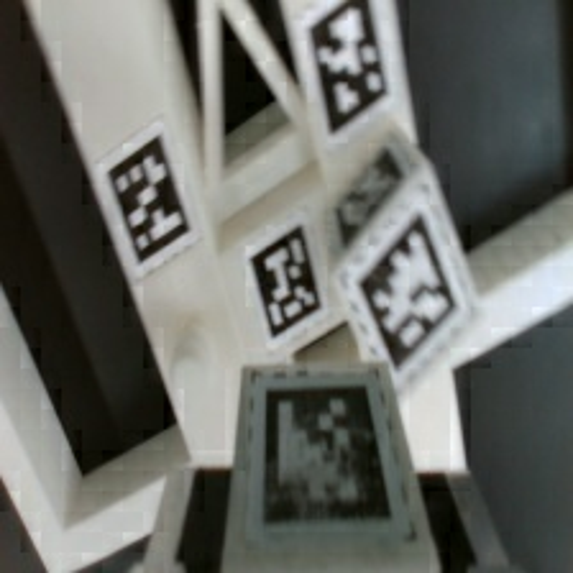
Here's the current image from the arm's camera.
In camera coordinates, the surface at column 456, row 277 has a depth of 4.4 inches.
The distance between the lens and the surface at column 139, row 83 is 5.0 inches.
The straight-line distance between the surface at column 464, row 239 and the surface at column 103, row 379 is 9.4 inches.
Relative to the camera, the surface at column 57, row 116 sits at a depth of 8.9 inches.
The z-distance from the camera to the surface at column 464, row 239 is 9.9 inches.
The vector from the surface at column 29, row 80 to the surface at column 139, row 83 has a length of 5.4 inches.
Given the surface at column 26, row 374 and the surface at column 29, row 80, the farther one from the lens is the surface at column 26, row 374.
